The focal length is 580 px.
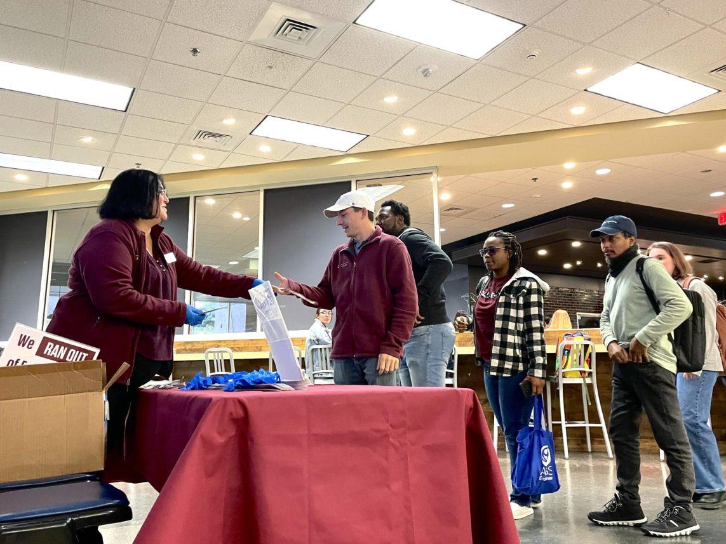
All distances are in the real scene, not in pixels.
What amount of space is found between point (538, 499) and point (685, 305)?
1.27 meters

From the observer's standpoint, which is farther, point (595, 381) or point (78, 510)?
point (595, 381)

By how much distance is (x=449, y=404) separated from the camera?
131 centimetres

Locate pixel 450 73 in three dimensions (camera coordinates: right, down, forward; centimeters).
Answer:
(77, -174, 513)

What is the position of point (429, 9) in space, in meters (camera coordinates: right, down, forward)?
(0.49, -1.92, 4.28)

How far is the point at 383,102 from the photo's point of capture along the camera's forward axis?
565cm

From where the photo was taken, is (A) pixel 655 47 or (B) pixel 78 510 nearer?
(B) pixel 78 510

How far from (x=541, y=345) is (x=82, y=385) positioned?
80.7 inches

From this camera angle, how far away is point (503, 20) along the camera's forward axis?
4402 millimetres

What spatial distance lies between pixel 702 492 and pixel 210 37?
14.7ft

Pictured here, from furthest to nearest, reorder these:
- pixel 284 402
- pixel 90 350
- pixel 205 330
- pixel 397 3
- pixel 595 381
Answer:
pixel 205 330 → pixel 595 381 → pixel 397 3 → pixel 90 350 → pixel 284 402

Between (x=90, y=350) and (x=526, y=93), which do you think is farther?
(x=526, y=93)

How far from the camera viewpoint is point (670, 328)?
2.52m

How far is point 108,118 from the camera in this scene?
5.79 metres

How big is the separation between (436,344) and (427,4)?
8.82 ft

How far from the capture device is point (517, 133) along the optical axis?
6.47 m

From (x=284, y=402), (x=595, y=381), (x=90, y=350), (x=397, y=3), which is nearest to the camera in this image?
(x=284, y=402)

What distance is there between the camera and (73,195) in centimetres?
796

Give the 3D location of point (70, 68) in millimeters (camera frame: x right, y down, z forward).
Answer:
(-2464, -1714, 4935)

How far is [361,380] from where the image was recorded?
230 cm

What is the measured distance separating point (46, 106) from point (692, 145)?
6915 millimetres

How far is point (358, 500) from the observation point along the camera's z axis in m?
1.16

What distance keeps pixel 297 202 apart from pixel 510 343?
5453 mm
